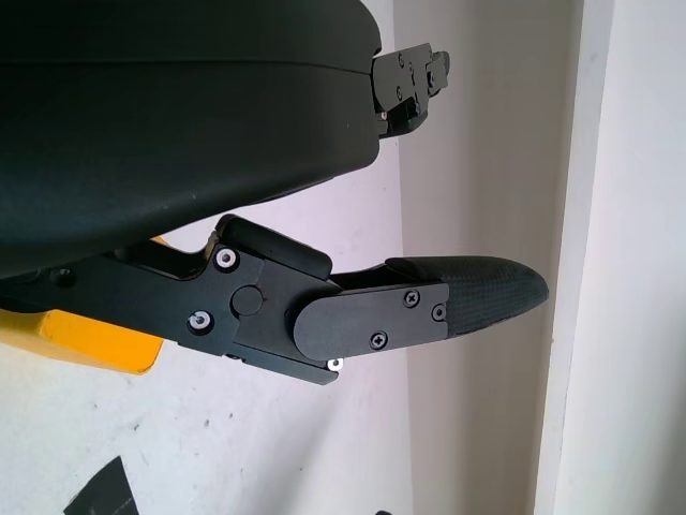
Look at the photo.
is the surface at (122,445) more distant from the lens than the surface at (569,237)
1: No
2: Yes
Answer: 1: No
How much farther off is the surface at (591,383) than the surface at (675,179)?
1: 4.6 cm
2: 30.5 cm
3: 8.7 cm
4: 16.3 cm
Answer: 3: 8.7 cm
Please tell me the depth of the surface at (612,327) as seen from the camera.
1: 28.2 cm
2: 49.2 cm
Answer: 2: 49.2 cm
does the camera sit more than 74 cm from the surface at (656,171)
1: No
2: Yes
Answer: 1: No
